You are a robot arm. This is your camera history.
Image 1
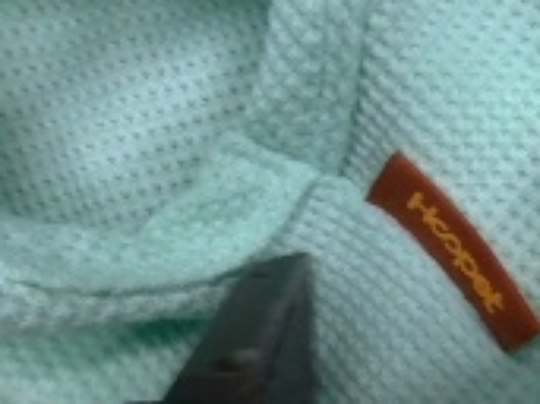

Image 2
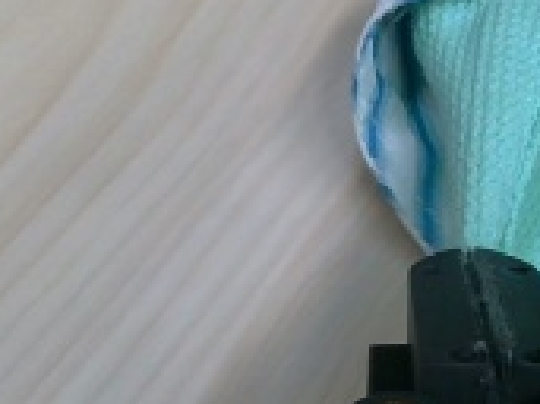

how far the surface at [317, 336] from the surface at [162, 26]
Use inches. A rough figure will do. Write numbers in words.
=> three inches
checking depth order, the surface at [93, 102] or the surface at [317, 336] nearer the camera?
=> the surface at [317, 336]
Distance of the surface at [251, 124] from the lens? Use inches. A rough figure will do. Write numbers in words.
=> six inches
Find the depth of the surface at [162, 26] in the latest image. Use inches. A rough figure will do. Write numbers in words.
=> seven inches
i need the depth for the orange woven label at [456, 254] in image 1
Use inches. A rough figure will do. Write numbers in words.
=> three inches
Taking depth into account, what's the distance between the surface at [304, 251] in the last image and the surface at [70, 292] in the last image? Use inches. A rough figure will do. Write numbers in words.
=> two inches
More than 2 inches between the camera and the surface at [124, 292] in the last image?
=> yes
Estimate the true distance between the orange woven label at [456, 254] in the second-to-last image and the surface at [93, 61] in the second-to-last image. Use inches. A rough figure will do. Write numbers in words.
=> two inches
